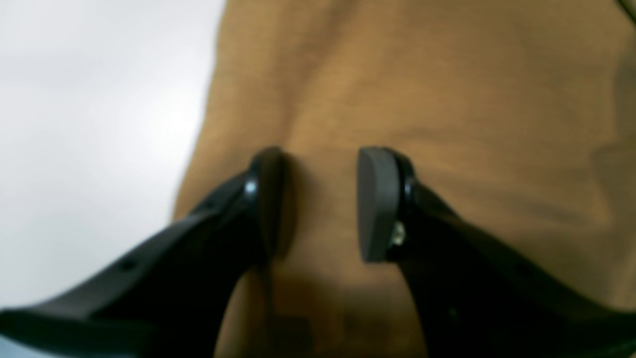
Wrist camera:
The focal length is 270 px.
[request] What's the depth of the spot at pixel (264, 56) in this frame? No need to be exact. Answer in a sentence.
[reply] The camera is separated from the spot at pixel (264, 56) by 11 cm.
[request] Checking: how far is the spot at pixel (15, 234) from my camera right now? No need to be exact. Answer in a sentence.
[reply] Along the camera's viewing axis, the spot at pixel (15, 234) is 11 cm out.
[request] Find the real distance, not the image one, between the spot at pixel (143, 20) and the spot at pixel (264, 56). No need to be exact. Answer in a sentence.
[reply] A straight line from the spot at pixel (143, 20) to the spot at pixel (264, 56) would be 5 cm long.
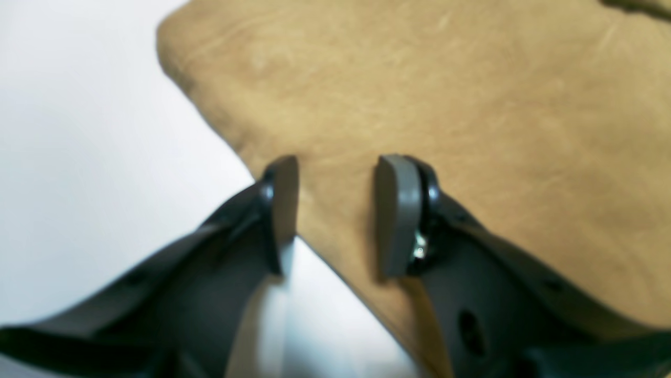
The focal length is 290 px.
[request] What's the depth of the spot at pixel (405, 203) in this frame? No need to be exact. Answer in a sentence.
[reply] The camera is separated from the spot at pixel (405, 203) by 9 cm.
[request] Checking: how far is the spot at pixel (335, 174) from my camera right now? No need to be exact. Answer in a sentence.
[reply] Along the camera's viewing axis, the spot at pixel (335, 174) is 12 cm out.
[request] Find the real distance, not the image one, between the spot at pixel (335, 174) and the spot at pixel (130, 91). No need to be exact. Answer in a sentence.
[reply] A straight line from the spot at pixel (335, 174) to the spot at pixel (130, 91) would be 9 cm long.
